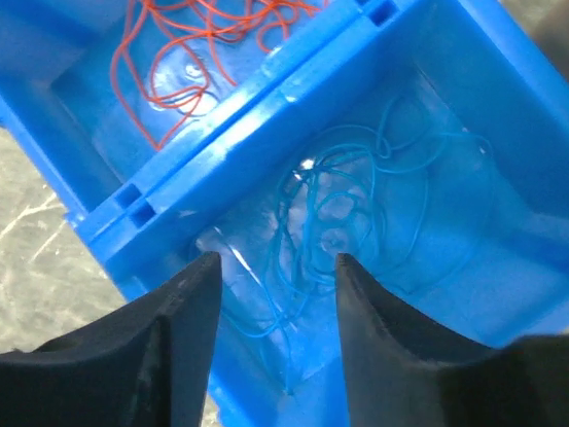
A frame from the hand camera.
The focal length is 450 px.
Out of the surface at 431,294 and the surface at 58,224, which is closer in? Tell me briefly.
The surface at 431,294 is closest.
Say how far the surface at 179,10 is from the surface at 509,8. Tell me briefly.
Just about 21.4 centimetres.
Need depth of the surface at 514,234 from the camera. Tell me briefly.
That's 26.7 centimetres.
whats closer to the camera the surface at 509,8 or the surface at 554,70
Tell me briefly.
Going with the surface at 554,70.
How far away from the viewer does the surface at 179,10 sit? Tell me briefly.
It's roughly 29.8 centimetres from the lens.
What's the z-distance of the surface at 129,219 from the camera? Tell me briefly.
It's roughly 20.4 centimetres from the lens.
